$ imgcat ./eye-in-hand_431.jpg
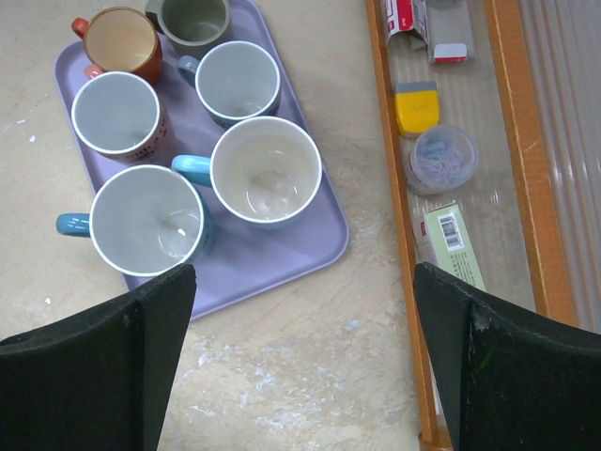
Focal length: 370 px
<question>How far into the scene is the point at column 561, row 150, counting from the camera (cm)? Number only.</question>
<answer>30.1</answer>
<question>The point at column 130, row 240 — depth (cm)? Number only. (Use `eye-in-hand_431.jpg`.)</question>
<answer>29.4</answer>
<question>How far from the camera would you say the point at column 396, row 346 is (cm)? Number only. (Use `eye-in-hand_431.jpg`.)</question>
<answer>36.7</answer>
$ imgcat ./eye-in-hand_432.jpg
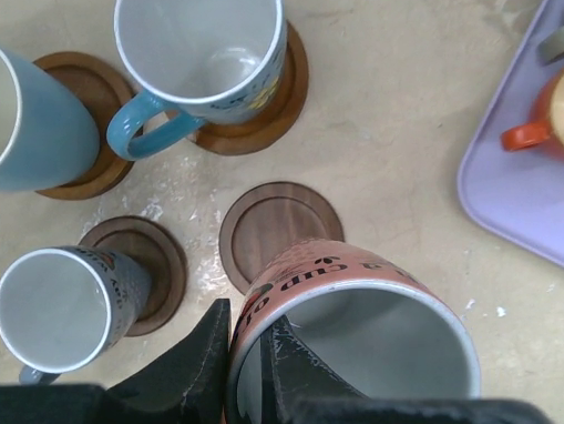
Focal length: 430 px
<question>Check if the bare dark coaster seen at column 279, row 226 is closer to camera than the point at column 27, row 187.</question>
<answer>No</answer>
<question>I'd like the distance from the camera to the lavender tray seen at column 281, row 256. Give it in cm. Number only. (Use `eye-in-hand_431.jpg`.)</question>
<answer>36.8</answer>
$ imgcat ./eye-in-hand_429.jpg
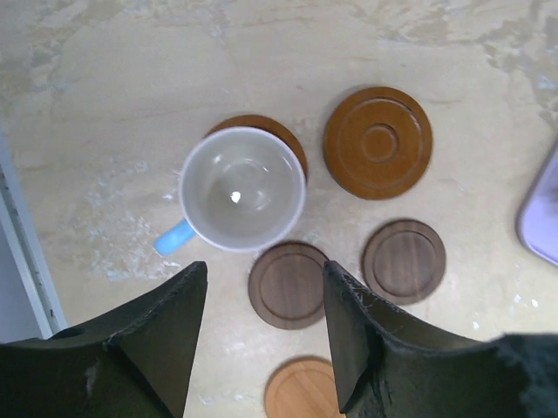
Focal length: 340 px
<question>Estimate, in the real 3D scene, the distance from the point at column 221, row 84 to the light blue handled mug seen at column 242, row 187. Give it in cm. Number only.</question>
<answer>10.0</answer>
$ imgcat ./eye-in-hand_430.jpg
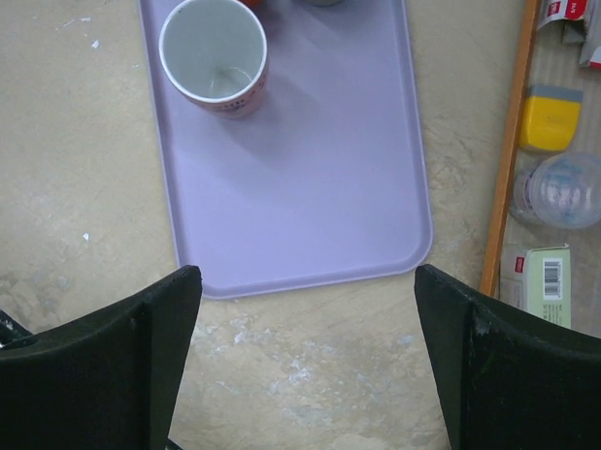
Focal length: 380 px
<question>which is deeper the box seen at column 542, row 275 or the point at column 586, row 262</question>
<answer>point at column 586, row 262</answer>
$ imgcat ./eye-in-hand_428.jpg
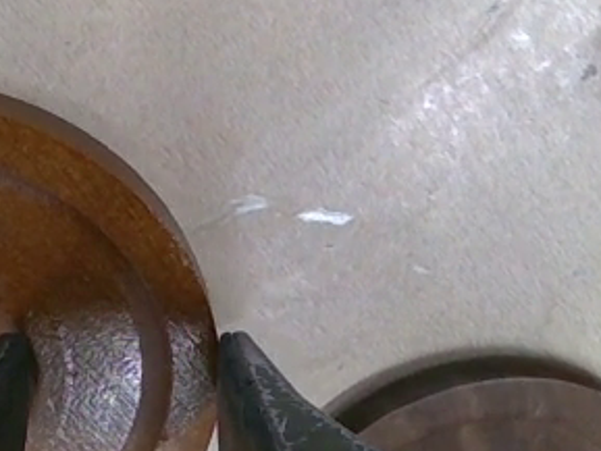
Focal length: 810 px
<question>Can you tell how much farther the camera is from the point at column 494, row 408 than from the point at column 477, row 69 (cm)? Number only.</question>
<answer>2.3</answer>
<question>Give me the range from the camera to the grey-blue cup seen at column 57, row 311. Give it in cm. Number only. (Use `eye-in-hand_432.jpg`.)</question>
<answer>27.1</answer>
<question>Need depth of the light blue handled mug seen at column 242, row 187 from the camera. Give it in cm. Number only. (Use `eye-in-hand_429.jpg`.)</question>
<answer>32.8</answer>
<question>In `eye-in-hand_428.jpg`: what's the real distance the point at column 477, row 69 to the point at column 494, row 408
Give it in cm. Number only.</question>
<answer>6.9</answer>
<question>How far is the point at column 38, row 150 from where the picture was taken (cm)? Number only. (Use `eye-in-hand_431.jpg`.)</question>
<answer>37.0</answer>
